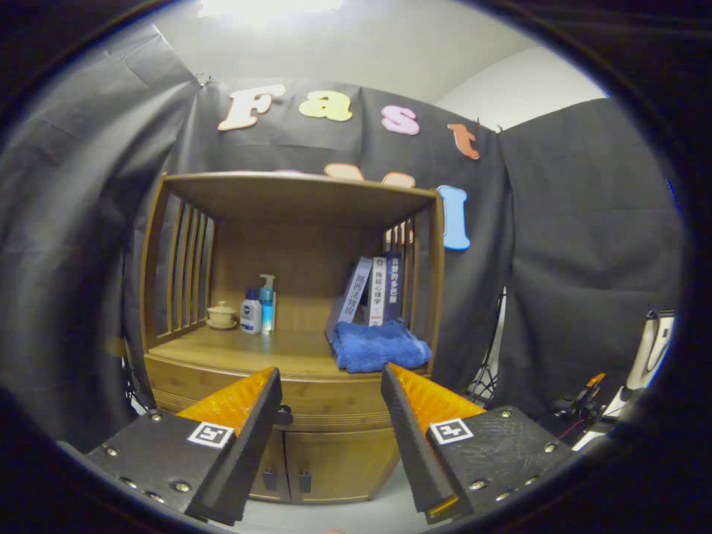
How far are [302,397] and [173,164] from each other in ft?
3.222

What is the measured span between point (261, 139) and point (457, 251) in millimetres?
983

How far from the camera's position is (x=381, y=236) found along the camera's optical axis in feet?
2.570

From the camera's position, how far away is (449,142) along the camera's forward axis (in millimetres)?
1089

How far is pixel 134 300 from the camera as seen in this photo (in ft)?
1.841

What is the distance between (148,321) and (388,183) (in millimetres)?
937

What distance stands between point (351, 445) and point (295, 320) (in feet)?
1.474

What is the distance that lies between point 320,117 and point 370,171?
40.2 cm

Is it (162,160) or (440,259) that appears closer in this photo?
(440,259)

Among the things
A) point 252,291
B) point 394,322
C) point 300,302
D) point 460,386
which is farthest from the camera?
point 460,386

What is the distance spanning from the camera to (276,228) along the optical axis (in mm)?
713

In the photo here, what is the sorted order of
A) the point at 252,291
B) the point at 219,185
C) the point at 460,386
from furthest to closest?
the point at 460,386 → the point at 252,291 → the point at 219,185

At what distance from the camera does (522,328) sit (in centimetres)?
95.3

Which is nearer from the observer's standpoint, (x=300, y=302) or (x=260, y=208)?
(x=260, y=208)

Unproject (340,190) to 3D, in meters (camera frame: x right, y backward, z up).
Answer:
(-0.028, -0.464, 0.175)

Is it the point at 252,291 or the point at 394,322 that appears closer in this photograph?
the point at 394,322

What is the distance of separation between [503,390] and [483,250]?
2.802 ft

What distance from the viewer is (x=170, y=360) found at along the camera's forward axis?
31.1 centimetres

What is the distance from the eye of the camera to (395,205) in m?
0.537

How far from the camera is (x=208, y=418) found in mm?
67

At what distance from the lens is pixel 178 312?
448mm

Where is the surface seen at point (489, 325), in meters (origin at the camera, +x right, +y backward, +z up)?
(0.684, -1.071, -0.331)

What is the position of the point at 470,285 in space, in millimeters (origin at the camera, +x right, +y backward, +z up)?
(503, -978, -89)
